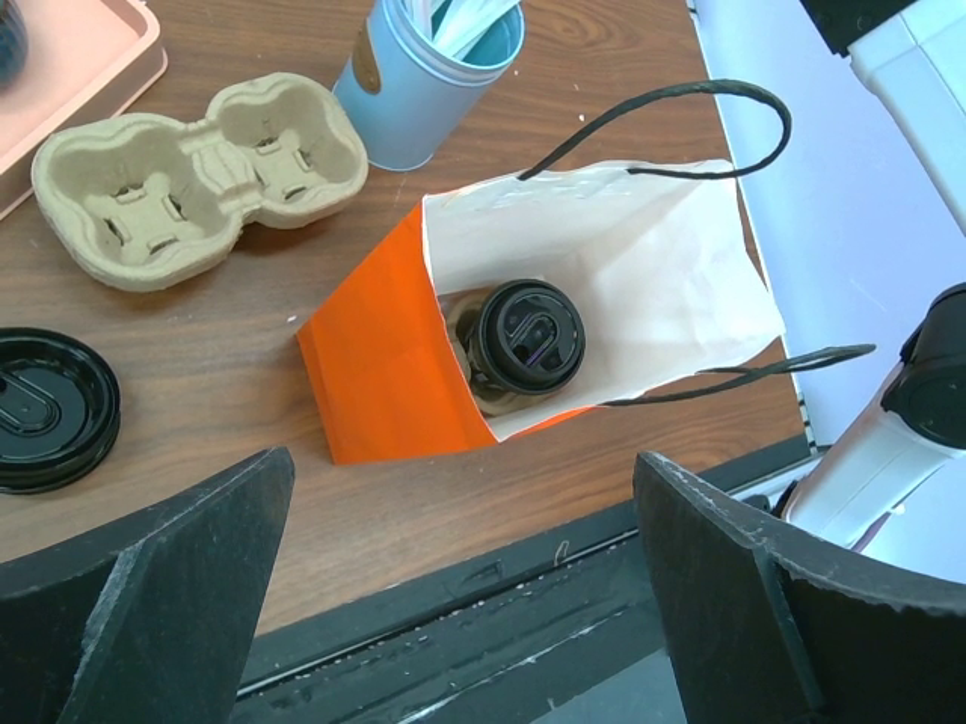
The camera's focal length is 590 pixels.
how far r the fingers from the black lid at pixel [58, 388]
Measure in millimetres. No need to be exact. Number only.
328
